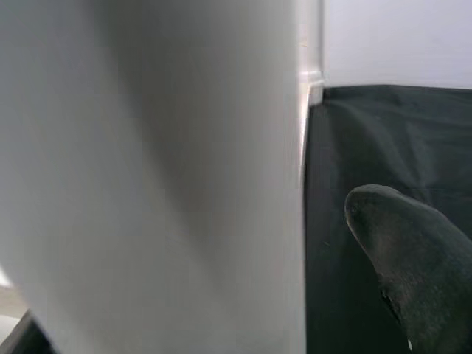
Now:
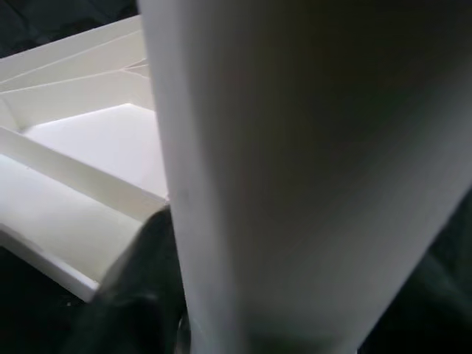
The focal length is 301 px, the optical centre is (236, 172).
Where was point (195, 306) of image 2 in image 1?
out of view
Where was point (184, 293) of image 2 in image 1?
out of view
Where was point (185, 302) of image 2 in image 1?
out of view
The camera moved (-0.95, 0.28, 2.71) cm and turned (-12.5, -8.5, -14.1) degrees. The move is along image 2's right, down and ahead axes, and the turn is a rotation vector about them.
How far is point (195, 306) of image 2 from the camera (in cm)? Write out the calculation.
In image 1: out of view, so can't triangulate
Estimated depth ≈ 6.2 cm
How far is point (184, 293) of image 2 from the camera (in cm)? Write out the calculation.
In image 1: out of view, so can't triangulate
Estimated depth ≈ 6.2 cm
